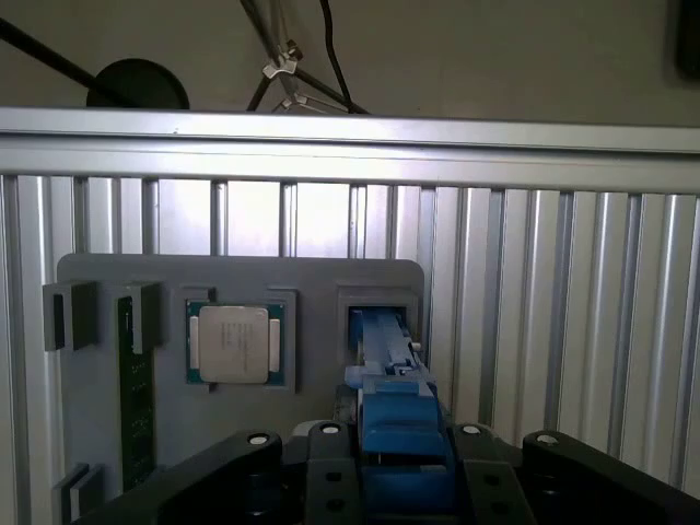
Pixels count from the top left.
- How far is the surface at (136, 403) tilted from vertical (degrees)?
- 13°
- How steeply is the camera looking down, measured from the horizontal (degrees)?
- 86°
